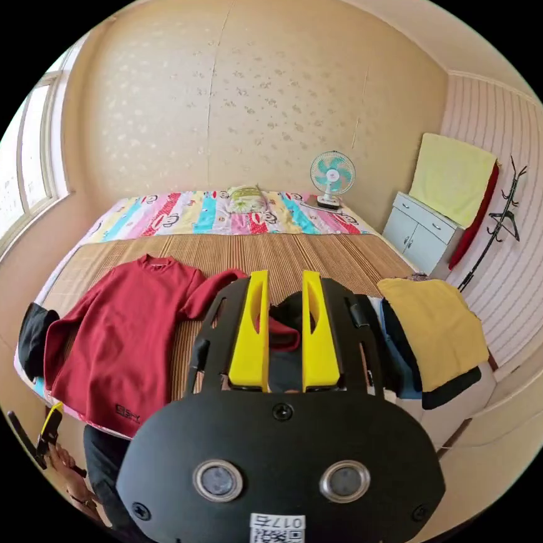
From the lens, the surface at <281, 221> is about 4.1 ft away.
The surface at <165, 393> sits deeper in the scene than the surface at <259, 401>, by 1.0 ft.
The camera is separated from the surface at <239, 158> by 4.8 ft.
